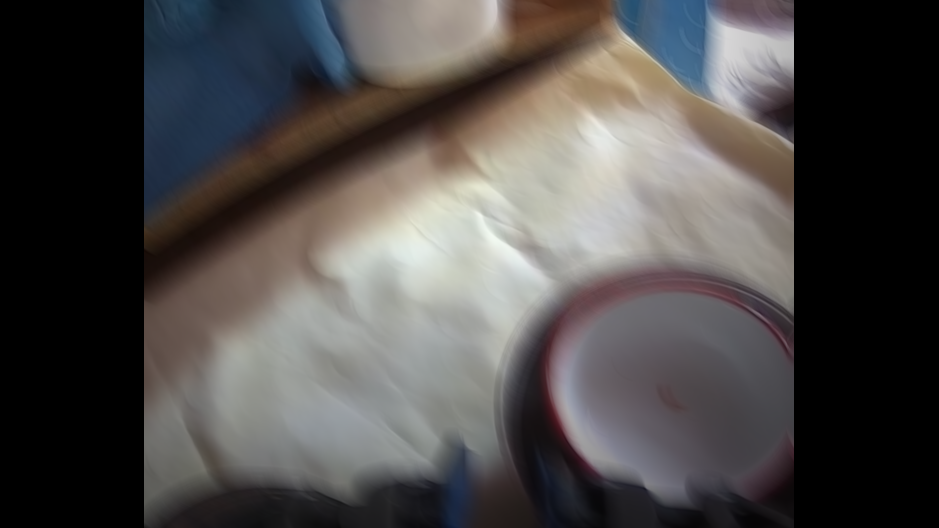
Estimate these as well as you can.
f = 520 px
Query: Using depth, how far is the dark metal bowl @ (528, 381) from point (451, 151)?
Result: 22.4 cm.
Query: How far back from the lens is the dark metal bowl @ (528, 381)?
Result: 16.1 cm.
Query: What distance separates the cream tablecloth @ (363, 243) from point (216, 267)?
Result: 9.7 cm.
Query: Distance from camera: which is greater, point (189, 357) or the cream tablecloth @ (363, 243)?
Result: The cream tablecloth @ (363, 243).
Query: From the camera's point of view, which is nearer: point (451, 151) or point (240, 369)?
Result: Point (240, 369).
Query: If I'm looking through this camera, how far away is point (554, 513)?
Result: 9.5 cm.
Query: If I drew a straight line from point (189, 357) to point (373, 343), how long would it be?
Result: 11.1 cm.
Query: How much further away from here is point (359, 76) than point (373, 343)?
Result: 6.5 cm.
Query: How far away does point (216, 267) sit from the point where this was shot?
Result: 29.5 cm.
